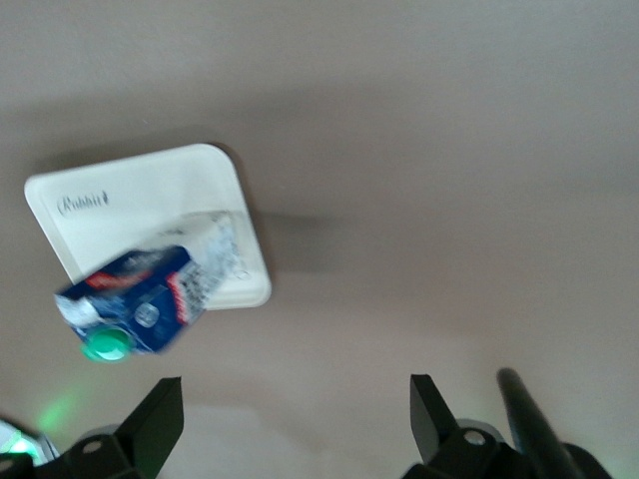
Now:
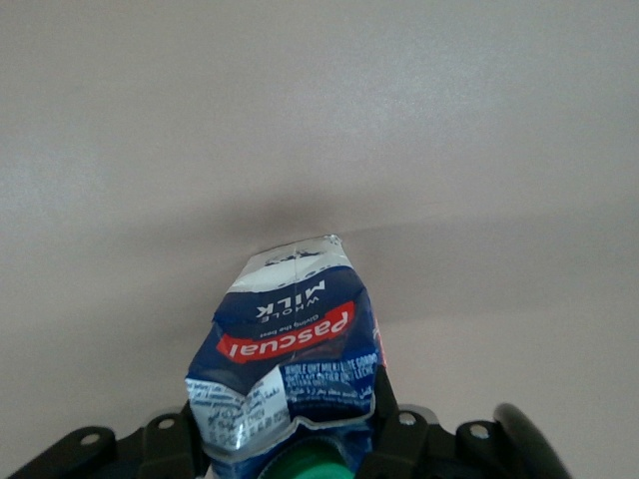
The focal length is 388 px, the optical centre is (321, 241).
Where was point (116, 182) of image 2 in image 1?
[514, 41]
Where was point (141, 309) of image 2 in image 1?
[494, 159]
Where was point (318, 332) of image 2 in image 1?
moved
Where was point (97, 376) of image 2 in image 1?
[435, 211]
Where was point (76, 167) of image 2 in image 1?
[482, 24]
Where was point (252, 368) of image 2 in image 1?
moved
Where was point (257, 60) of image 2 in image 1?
out of view
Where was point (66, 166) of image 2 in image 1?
[473, 22]
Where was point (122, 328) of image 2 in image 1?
[471, 173]
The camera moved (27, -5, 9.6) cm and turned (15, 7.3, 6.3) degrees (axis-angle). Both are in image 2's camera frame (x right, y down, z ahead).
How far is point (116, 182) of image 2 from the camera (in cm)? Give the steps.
Match in image 1: (514, 41)
Lens distortion: small
Corrected for the turn = (514, 41) rotated by (-15, -7.3, -6.3) degrees = (427, 148)
Disparity in x = 427 − 116 = 311 px
Pixels from centre = 427 − 321 = 106 px
Depth = (focal length × move right − pixels from centre × move ahead) ÷ disparity = (388 × 27 − 106 × 9.6) ÷ 311 = (10476 − 1017.6) ÷ 311 = 9458.4 ÷ 311 = 30.4 cm
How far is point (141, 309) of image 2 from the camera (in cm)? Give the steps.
Match in image 1: (494, 159)
Lens distortion: small
Corrected for the turn = (494, 159) rotated by (-15, -7.3, -6.3) degrees = (430, 249)
Disparity in x = 430 − 141 = 289 px
Pixels from centre = 430 − 321 = 109 px
Depth = (focal length × move right − pixels from centre × move ahead) ÷ disparity = (388 × 27 − 109 × 9.6) ÷ 289 = (10476 − 1046.4) ÷ 289 = 9429.6 ÷ 289 = 32.6 cm
